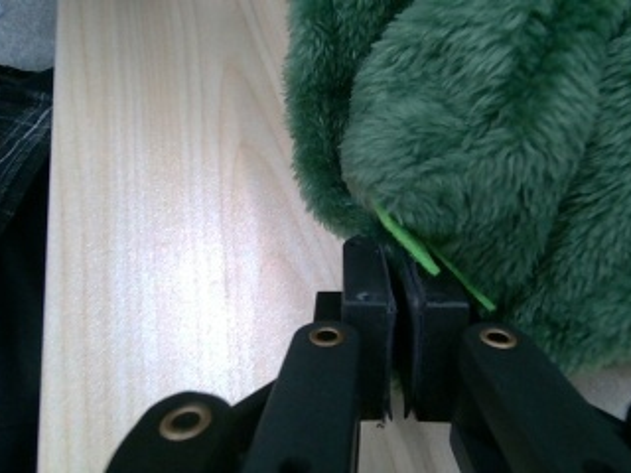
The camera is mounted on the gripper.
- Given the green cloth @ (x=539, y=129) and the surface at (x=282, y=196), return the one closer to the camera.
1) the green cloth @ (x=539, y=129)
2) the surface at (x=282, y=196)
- 1
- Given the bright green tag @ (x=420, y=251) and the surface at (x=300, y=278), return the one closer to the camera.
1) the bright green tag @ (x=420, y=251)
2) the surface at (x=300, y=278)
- 1
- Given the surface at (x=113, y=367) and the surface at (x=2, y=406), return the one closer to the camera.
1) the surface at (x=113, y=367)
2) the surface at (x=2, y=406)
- 1
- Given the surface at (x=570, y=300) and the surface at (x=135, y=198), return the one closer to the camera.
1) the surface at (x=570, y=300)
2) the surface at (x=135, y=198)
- 1
